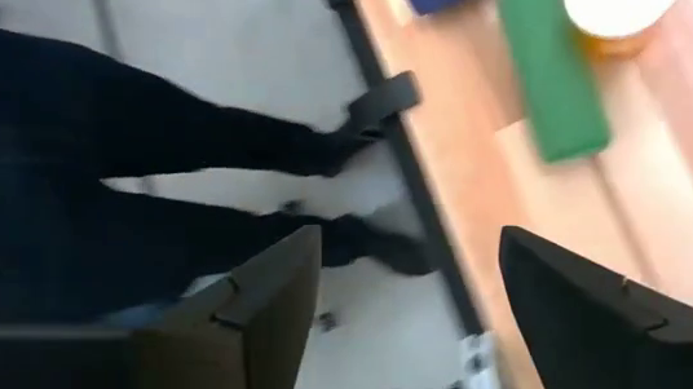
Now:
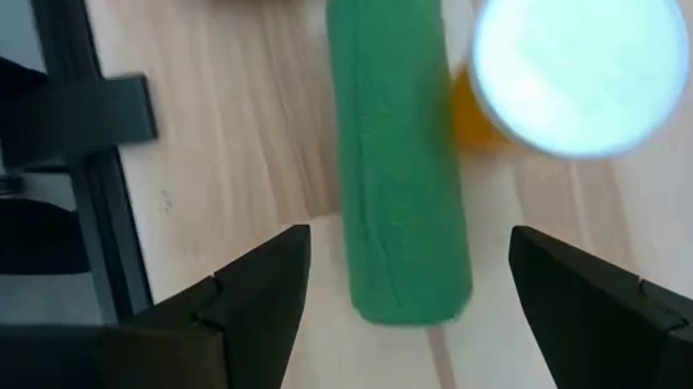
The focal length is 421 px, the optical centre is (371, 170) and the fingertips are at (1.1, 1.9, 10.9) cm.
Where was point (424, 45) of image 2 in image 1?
[552, 9]
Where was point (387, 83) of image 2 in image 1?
[534, 33]
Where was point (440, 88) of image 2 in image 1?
[565, 29]
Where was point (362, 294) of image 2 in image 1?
[545, 146]
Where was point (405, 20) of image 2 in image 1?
[537, 0]
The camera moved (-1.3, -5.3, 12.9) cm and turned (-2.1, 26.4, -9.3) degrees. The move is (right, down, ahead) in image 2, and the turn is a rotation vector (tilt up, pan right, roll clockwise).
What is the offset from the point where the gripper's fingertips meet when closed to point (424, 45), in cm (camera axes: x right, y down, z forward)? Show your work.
In image 1: (552, 9)
Lens distortion: small
Corrected for the turn = (552, 9) rotated by (2.1, -26.4, 9.3) degrees = (372, 21)
Shift in x = 372 - 424 = -52 px
Pixels from centre = 372 - 371 = 1 px
Depth = (focal length · move right - pixels from centre · move ahead) / shift = (421 · (-1.3) - 1 · 12.9) / (-52) = (-547.3 - 12.9) / (-52) = -560.2 / (-52) = 10.8 cm
Right of the camera = (x - centre x) · depth / focal length = (424 - 371) · 10.8 / 421 = 1.4 cm
Down from the camera = (y - centre y) · depth / focal length = (45 - 170) · 10.8 / 421 = -3.2 cm
From the fingertips = (right, down, depth) - fingertips = (1.4, -3.2, 10.8) - (1.1, 1.9, 10.9) = (0.3, -5.1, -0.1) cm
Between the fingers? no
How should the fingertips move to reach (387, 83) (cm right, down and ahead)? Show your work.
In image 1: (534, 33)
Lens distortion: small
Corrected for the turn = (534, 33) rotated by (2.1, -26.4, 9.3) degrees = (354, 38)
Shift in y = 38 - 83 = -45 px
Pixels from centre = 38 - 170 = -132 px
Depth = (focal length · move down - pixels from centre · move ahead) / shift = (421 · (-5.3) - (-132) · 12.9) / (-45) = (-2231.3 - (-1702.8)) / (-45) = -528.5 / (-45) = 11.7 cm
Right of the camera = (x - centre x) · depth / focal length = (387 - 371) · 11.7 / 421 = 0.4 cm
Down from the camera = (y - centre y) · depth / focal length = (83 - 170) · 11.7 / 421 = -2.4 cm
From the fingertips = (right, down, depth) - fingertips = (0.4, -2.4, 11.7) - (1.1, 1.9, 10.9) = (-0.7, -4.3, 0.8) cm
Between the fingers? no
